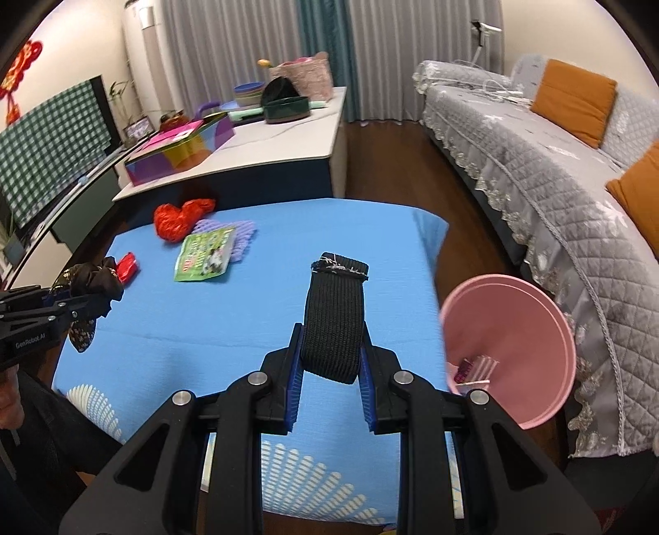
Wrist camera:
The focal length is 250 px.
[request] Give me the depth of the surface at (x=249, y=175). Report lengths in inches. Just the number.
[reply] 16.9
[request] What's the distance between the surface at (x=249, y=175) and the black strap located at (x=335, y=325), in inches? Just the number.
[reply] 16.1
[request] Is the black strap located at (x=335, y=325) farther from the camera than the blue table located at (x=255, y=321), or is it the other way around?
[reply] blue table
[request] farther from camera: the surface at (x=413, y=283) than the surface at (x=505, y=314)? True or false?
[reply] False
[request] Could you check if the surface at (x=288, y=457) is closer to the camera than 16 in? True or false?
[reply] True
